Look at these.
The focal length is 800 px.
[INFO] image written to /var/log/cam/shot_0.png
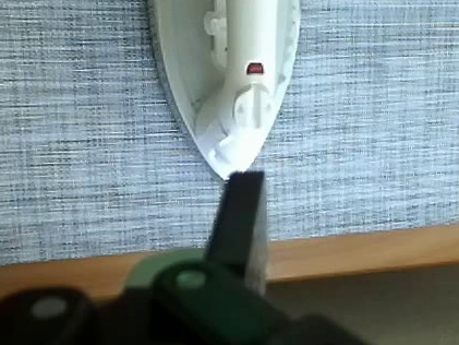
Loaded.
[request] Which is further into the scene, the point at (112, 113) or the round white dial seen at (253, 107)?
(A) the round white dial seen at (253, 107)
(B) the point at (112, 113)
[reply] B
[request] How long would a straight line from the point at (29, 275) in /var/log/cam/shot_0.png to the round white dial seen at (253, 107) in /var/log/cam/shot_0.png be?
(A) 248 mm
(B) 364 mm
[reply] A
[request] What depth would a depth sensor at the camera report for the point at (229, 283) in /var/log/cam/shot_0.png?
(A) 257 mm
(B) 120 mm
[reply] B
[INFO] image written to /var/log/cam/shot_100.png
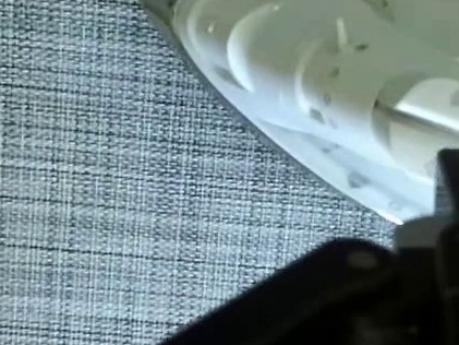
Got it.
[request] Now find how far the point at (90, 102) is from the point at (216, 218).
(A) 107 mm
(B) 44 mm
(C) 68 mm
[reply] C
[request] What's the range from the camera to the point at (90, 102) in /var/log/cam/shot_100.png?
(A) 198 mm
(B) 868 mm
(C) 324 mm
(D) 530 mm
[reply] C
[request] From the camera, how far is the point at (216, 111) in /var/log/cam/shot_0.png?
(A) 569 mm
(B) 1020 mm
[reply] A
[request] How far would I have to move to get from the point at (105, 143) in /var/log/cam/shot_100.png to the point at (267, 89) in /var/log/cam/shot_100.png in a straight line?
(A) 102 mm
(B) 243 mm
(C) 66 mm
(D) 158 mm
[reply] A
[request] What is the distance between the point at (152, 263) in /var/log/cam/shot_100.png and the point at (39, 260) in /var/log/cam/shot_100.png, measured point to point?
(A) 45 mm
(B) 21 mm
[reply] A
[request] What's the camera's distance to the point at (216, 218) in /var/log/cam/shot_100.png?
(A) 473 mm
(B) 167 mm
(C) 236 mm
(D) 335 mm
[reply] D
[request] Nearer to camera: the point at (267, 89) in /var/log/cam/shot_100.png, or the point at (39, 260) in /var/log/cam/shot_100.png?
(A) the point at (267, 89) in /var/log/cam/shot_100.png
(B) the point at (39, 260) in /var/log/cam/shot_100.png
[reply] A
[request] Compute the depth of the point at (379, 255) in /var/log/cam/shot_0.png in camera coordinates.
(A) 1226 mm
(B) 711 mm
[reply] B
